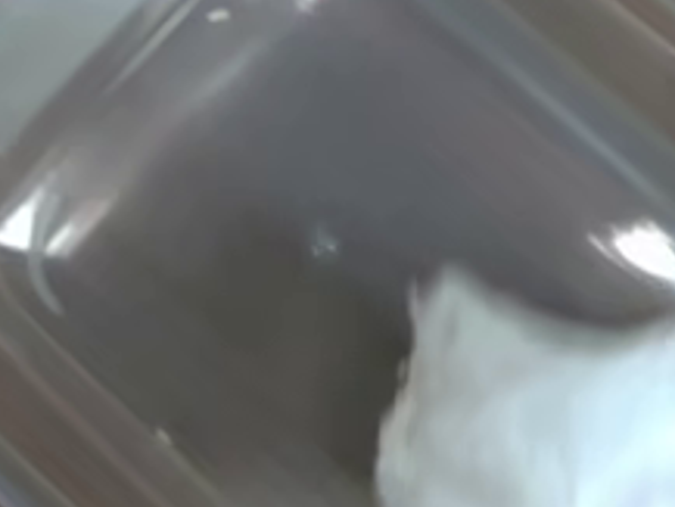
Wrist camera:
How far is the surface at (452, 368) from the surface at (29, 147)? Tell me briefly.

Just about 14.9 cm.

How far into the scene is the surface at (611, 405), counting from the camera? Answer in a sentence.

It's 29.5 cm away.

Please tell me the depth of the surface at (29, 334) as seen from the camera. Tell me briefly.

Close to 33.6 cm.

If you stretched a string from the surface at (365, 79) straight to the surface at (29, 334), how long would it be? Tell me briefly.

13.7 cm or so.

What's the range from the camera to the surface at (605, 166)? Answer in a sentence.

I'd say 32.3 cm.

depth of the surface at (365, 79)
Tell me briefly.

33.5 cm.

